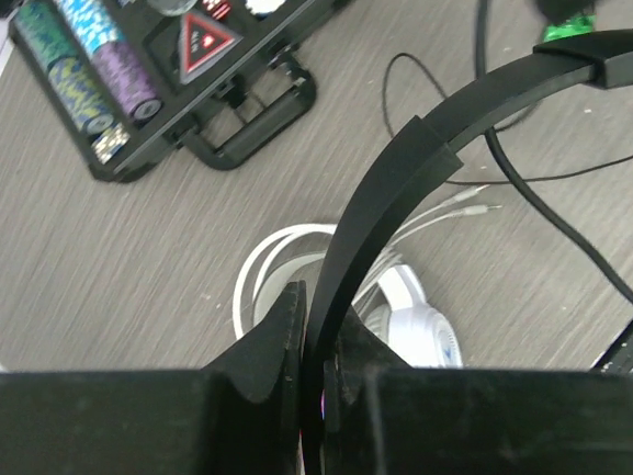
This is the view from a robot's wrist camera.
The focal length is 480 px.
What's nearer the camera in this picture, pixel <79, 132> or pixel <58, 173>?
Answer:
pixel <79, 132>
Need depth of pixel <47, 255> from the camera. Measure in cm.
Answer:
56.1
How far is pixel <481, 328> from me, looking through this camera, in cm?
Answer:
42.9
